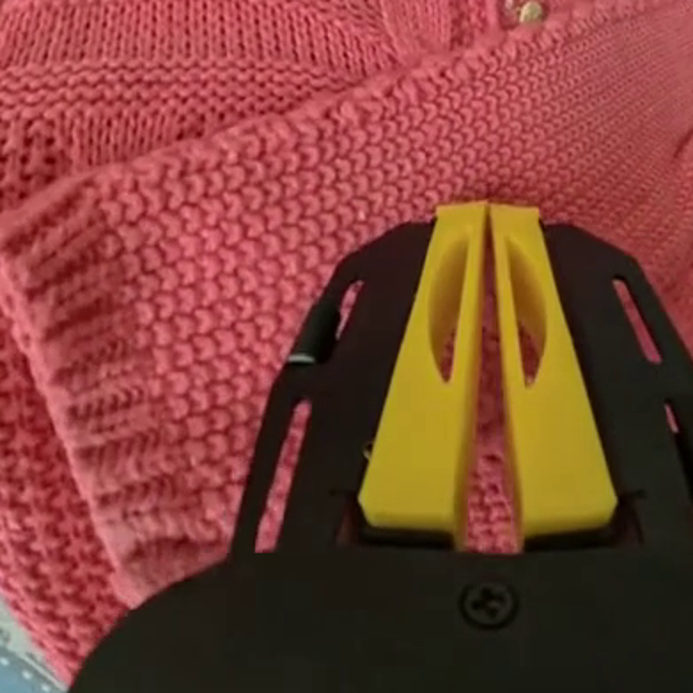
- How far is the point at 681,130 away from the point at 84,208? (in centimetres) Just the number.
= 35.1
- When you look at this photo, can you tell me which of the two, the point at 681,130 or the point at 429,658, is positioned farther away from the camera that took it?
= point at 681,130
- Is the point at 82,458 less than 30 cm away from where the picture was taken? Answer yes or no.
= yes
- Is the point at 84,208 less than 20 cm out from the lens? Answer yes or no.
= yes
- Work out how far the point at 332,495 is from the camera's viewpoint. (in centimetres) Just the number.
= 7.4
- Is it more than 9 cm from the camera to the point at 220,202? Answer yes or no.
= yes
- How far away does the point at 328,424 sit from the point where this was shot? (in centimetres) Just the number.
= 8.2
- For the log: distance between the point at 328,424 and the point at 82,458? (in centimetres) Just the number.
= 11.6
